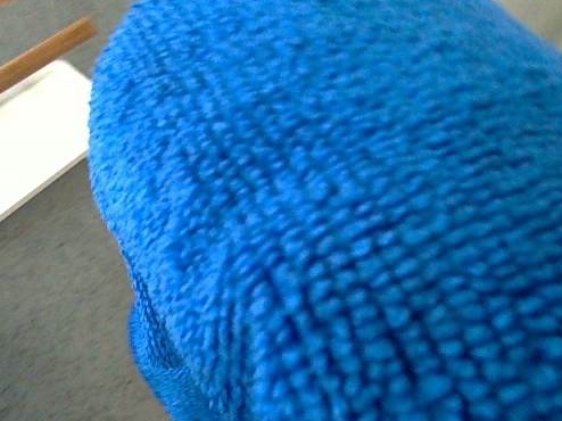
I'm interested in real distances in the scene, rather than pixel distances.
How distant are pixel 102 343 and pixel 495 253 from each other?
36.0 cm

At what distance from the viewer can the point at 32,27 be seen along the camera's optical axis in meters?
0.510

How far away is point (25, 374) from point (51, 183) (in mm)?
172

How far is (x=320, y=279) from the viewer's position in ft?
0.203

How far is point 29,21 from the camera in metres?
0.514

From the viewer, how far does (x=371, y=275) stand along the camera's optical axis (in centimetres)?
6.1

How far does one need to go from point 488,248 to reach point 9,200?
43.4 centimetres

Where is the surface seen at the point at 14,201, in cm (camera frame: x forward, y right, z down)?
(40.2, -23.5, -0.7)

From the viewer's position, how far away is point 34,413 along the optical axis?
327 mm

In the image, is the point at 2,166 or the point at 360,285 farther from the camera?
the point at 2,166

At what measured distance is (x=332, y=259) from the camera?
0.062 meters

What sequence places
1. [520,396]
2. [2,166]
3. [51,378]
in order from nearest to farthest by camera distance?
[520,396] → [51,378] → [2,166]

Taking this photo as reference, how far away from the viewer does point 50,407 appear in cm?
33.1

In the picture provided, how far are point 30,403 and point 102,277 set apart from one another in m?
0.109

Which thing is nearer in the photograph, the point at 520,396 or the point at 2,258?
the point at 520,396

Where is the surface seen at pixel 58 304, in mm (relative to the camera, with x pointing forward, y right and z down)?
(370, -182, 77)

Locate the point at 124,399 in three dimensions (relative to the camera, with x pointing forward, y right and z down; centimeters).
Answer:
(34.2, -12.0, 14.6)

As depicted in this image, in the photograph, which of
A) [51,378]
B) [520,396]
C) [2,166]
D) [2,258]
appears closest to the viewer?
[520,396]

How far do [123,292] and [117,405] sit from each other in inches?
3.58

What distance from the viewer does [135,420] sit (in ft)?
1.102

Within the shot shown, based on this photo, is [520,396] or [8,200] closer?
[520,396]

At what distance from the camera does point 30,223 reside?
400 millimetres

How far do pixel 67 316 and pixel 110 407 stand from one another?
0.082 meters
